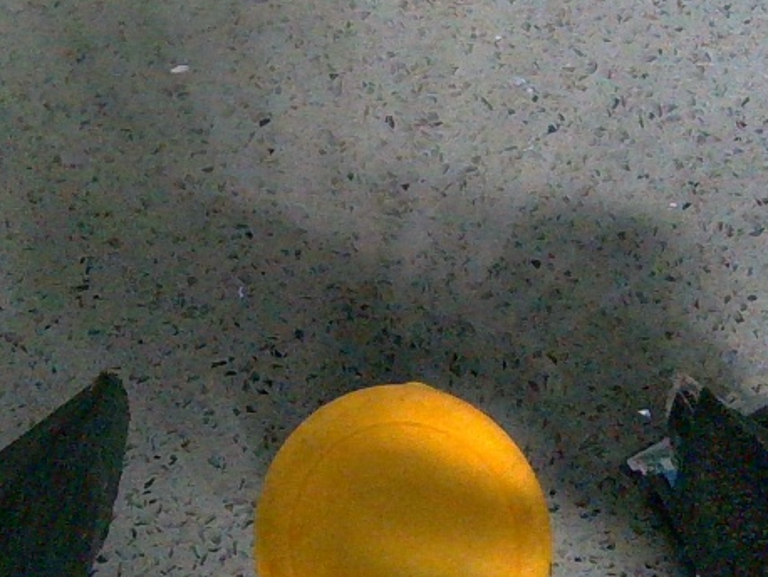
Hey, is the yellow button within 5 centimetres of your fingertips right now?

Yes

